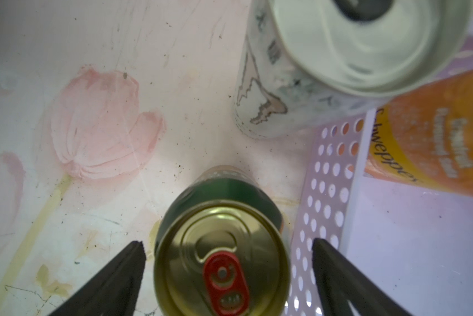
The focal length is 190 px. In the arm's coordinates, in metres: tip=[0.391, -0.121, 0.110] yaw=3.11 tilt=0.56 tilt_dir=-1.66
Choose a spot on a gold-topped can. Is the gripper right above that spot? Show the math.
Gold-topped can: pixel (221, 271)
Where the gripper would land: (228, 250)
Gap right in the picture ≈ -0.003 m
Gap up in the picture ≈ 0.001 m
Picture right, in the arm's axes = (cos(yaw), sin(yaw)) = (cos(3.11), sin(3.11)) = (-1.000, 0.032)
Picture up, in the arm's axes = (-sin(yaw), cos(yaw)) = (-0.032, -1.000)
Move = gap right · picture right + gap up · picture up = -0.003 · (-1.000, 0.032) + 0.001 · (-0.032, -1.000) = (0.003, -0.001) m
Target = tip + move = (0.391, -0.121) + (0.003, -0.001) = (0.394, -0.122) m
Length of the move = √(0.003² + (-0.001)²) = 0.003 m
Lined up (within 0.02 m)? 0.003 < 0.02, so yes
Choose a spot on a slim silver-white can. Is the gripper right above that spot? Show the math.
Slim silver-white can: pixel (346, 44)
Where the gripper would land: (228, 250)
Gap right in the picture ≈ 0.030 m
Gap up in the picture ≈ 0.070 m
Picture right, in the arm's axes = (cos(yaw), sin(yaw)) = (cos(3.11), sin(3.11)) = (-1.000, 0.032)
Picture up, in the arm's axes = (-sin(yaw), cos(yaw)) = (-0.032, -1.000)
Move = gap right · picture right + gap up · picture up = 0.030 · (-1.000, 0.032) + 0.070 · (-0.032, -1.000) = (-0.032, -0.069) m
Target = tip + move = (0.391, -0.121) + (-0.032, -0.069) = (0.359, -0.190) m
Length of the move = √((-0.032)² + (-0.069)²) = 0.076 m
Lined up (within 0.02 m)? 0.076 ≥ 0.02, so no
